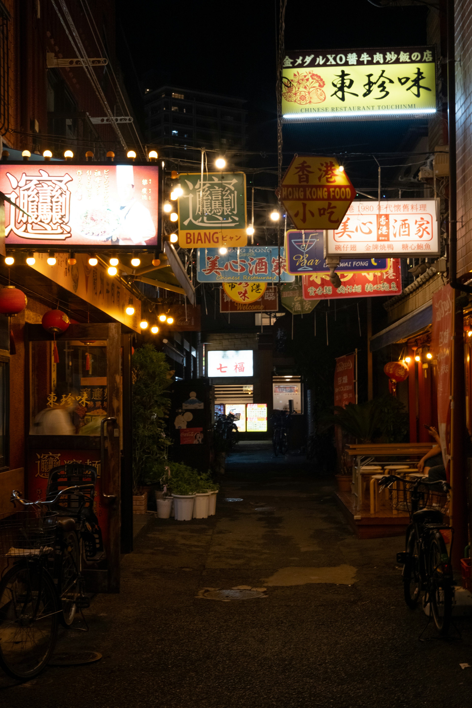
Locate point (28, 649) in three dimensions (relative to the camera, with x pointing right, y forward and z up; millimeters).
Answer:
(-1662, 5000, -2363)

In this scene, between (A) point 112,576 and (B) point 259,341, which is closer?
(A) point 112,576

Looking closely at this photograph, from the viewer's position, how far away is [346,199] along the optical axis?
823 centimetres

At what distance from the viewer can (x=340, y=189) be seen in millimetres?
8227

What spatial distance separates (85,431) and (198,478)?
529 cm

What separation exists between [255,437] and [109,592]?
1081 inches

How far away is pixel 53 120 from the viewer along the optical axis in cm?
980

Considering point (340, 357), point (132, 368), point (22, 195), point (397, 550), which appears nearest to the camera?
point (22, 195)

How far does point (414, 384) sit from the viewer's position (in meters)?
15.1

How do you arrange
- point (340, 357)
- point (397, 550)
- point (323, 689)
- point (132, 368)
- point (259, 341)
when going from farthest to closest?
point (259, 341)
point (340, 357)
point (132, 368)
point (397, 550)
point (323, 689)

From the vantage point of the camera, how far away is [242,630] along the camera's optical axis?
6.08 m

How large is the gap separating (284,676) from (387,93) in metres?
9.00

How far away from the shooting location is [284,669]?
5.09 meters

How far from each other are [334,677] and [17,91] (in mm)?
7398

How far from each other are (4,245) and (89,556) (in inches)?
145

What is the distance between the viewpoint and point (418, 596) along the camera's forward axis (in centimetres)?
643

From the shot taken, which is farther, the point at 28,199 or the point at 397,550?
the point at 397,550

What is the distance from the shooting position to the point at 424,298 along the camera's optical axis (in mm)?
13539

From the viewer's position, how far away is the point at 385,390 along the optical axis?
18.0 meters

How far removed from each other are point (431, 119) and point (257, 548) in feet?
33.0

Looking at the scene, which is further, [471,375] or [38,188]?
[471,375]

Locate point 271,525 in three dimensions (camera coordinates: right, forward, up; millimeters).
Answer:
(670, 11734, -3223)

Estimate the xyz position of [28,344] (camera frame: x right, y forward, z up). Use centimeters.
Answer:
(-261, 787, 12)
